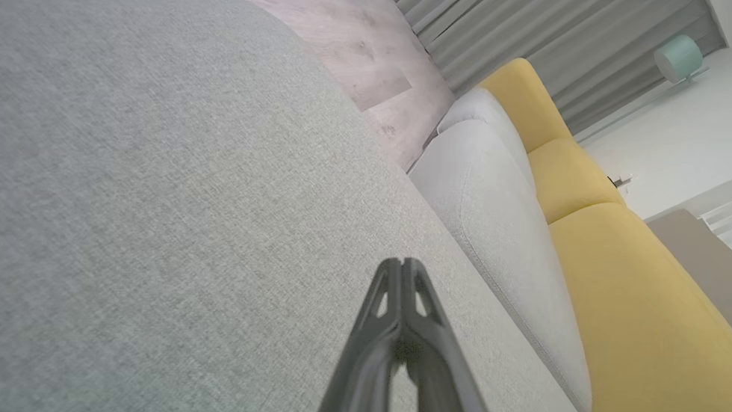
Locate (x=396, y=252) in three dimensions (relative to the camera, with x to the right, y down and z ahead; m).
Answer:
(0.024, 0.036, 0.281)

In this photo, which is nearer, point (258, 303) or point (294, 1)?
point (258, 303)

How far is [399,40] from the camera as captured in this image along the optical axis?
2711 millimetres

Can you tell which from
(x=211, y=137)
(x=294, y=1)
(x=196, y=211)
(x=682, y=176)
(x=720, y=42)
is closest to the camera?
(x=196, y=211)

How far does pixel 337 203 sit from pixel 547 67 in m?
3.623

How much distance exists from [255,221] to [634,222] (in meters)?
1.525

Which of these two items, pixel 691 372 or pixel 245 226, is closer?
pixel 245 226

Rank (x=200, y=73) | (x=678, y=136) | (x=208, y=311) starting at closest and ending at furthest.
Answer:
(x=208, y=311) < (x=200, y=73) < (x=678, y=136)

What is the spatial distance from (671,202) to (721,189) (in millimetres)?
199

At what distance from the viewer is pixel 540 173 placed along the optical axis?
2.161m

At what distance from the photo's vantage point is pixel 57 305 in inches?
4.67

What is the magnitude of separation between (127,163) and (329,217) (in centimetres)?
11.3

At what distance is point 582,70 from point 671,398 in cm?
325.5

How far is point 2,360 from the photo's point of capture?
4.03 inches

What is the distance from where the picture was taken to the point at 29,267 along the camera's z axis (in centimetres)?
11.9

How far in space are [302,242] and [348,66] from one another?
1.495 metres

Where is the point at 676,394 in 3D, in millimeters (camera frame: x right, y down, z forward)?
(638, 385, 643)

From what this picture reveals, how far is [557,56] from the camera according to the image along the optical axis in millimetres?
3188

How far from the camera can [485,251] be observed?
24.05 inches

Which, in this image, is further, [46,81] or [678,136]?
[678,136]

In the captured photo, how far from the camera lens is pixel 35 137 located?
5.62 inches

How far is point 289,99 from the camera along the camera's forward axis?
297mm

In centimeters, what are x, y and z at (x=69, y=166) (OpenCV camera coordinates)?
(-11.1, -1.5, 14.6)
